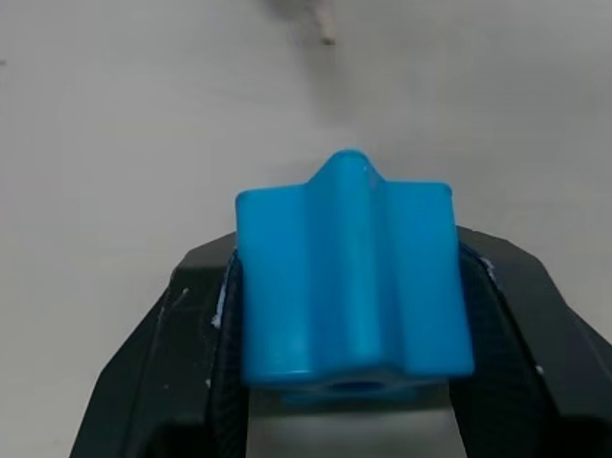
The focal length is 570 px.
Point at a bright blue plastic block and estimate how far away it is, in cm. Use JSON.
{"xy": [346, 252], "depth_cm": 7.3}
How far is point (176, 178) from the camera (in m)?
0.113
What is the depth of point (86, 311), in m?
0.101
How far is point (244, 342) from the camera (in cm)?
7.7
